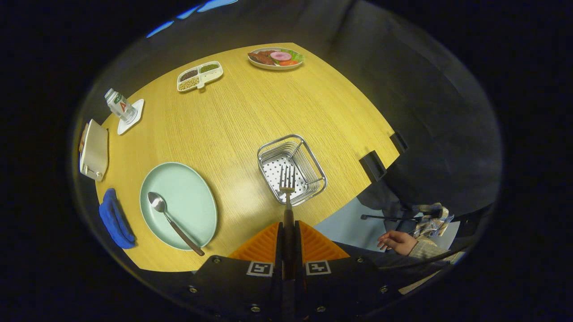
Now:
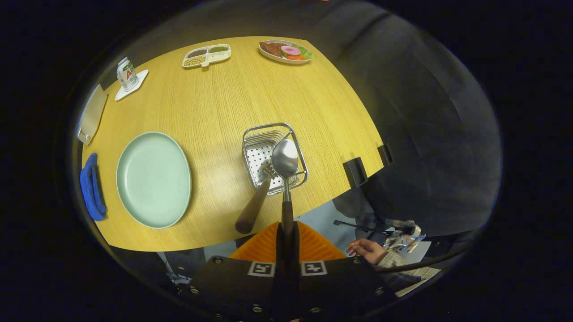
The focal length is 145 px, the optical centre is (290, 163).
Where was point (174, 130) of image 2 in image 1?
[188, 155]
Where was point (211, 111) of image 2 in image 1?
[219, 131]
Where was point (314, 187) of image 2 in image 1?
[335, 189]
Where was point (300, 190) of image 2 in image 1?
[322, 195]
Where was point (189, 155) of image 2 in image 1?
[208, 179]
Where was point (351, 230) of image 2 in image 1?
[379, 222]
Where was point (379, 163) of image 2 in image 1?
[395, 151]
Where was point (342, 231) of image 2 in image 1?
[371, 225]
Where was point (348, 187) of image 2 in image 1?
[368, 182]
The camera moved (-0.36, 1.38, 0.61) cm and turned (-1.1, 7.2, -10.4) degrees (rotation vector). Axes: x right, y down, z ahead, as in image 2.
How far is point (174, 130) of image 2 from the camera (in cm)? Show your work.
Match in image 1: (188, 155)
Lens distortion: too large to triangulate
Depth ≈ 22.9 cm
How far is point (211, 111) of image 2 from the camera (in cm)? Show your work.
Match in image 1: (219, 131)
Lens distortion: too large to triangulate
Depth ≈ 27.1 cm
